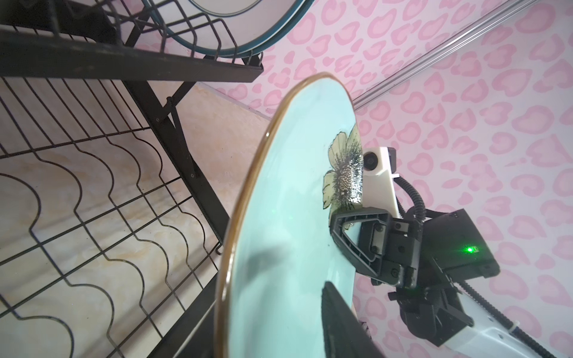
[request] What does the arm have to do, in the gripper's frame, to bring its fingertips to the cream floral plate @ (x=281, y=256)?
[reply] 0.001 metres right, 0.005 metres up, 0.015 metres forward.
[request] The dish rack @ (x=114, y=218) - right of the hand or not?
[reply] No.
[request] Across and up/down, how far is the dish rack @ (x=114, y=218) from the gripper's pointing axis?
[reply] 0.215 metres left, 0.072 metres down.
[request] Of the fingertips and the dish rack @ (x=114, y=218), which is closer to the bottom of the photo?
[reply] The fingertips.
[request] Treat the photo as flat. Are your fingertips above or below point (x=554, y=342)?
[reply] Above.
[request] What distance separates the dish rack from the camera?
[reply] 0.260 metres.
